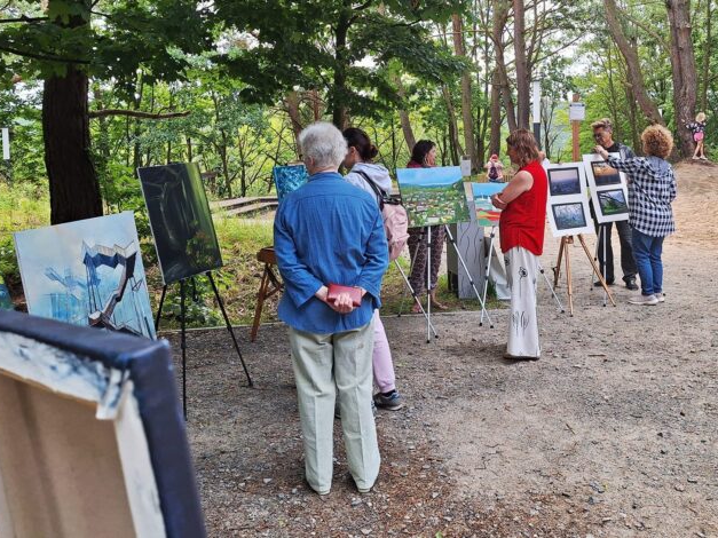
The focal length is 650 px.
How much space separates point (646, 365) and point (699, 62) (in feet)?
79.1

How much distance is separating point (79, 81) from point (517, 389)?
14.9ft

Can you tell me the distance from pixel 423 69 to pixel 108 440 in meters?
5.95

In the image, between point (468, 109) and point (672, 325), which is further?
point (468, 109)

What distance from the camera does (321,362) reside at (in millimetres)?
3095

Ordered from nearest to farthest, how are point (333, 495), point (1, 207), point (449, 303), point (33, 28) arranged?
point (333, 495) → point (33, 28) → point (449, 303) → point (1, 207)

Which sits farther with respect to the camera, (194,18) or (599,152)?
(599,152)

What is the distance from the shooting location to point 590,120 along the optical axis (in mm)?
35176

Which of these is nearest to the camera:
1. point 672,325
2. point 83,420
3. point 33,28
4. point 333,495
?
point 83,420

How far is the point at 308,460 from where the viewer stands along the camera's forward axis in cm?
318

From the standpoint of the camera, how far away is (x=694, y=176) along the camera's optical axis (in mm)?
15318

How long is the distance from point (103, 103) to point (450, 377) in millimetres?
9349

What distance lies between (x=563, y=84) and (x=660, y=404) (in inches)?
869

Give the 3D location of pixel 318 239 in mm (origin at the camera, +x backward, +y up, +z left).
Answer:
(-2995, 134, 184)

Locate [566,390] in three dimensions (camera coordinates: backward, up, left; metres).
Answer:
(-4.50, -0.83, -1.40)

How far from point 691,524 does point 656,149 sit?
4365 millimetres

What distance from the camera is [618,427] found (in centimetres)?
390

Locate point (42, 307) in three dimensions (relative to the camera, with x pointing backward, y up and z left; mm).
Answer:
(-3018, -180, 1483)

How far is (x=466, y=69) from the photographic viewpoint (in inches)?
267

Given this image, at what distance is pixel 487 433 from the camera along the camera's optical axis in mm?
3863

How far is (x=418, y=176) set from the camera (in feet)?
19.7

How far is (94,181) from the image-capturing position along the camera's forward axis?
6.01 m

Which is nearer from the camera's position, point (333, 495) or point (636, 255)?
point (333, 495)
